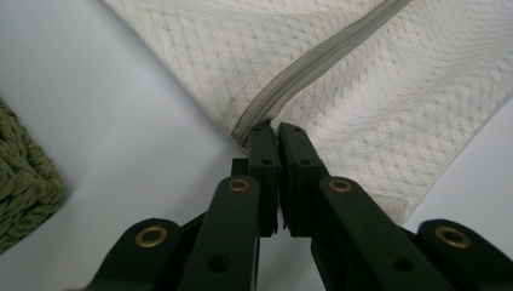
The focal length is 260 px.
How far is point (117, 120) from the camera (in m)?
0.116
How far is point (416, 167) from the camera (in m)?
0.113
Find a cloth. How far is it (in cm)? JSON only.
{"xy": [392, 110], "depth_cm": 12.1}
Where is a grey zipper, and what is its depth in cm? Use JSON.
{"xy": [298, 75], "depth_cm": 11.0}
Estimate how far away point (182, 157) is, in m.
0.113
